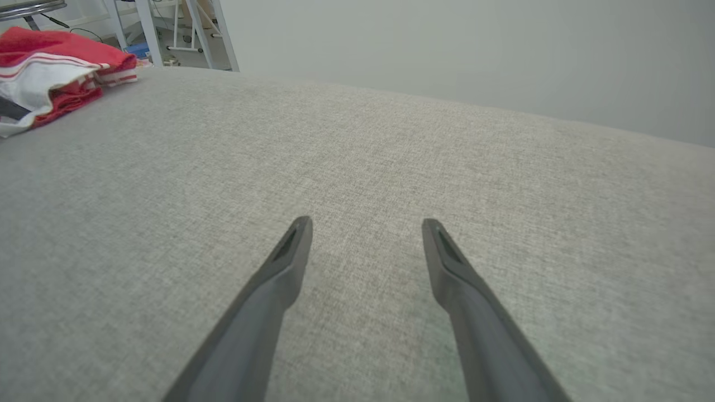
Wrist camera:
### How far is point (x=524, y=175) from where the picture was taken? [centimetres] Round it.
16 centimetres.

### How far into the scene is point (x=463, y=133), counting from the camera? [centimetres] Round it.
20 centimetres.

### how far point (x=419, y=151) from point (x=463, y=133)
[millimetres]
46 millimetres.

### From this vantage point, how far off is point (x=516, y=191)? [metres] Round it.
0.14 metres.

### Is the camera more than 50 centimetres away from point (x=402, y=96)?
No.

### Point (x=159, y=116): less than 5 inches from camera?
No.

